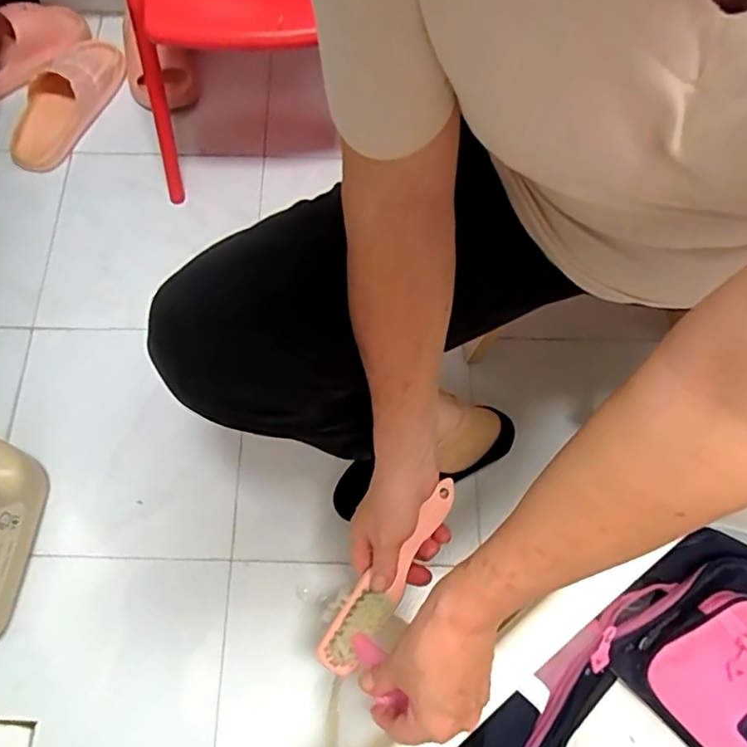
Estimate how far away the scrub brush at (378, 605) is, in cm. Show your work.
Opposite edges: (453, 482), (326, 668)
True size parallel to the image plane: about 18.6 cm
Size in pixels = sqrt((453 - 326)^2 + (668 - 482)^2) = 225 px
Focal length: about 560 px
Distance from the camera = focal length * true size / size in pixels = 560 * 18.6 / 225 = 46.3 cm
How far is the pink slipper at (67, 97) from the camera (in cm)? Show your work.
Opposite edges: (109, 43), (16, 164)
True size parallel to the image plane: about 24.3 cm
Size in pixels = sqrt((109 - 16)^2 + (164 - 43)^2) = 153 px
Distance from the camera = focal length * true size / size in pixels = 560 * 24.3 / 153 = 88.9 cm
